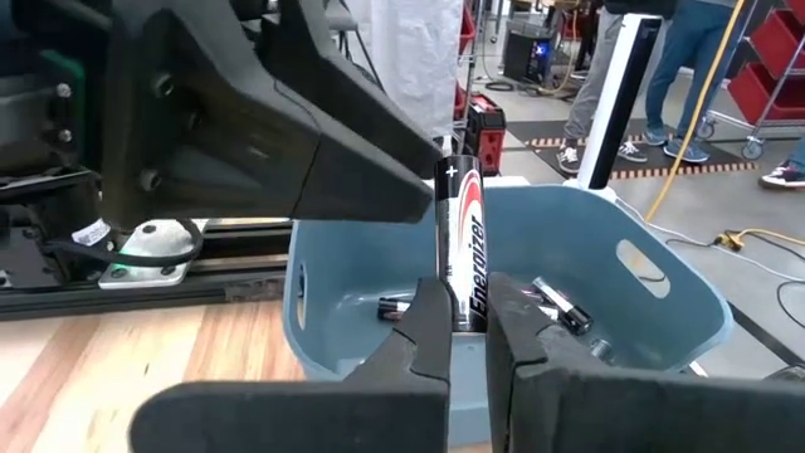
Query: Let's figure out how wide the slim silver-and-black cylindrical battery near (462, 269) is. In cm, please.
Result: It's about 1.3 cm across.
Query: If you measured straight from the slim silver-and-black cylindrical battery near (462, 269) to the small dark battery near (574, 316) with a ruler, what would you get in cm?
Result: I'd say 19.9 cm.
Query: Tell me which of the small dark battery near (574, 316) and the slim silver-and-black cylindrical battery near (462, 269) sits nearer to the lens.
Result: That would be the slim silver-and-black cylindrical battery.
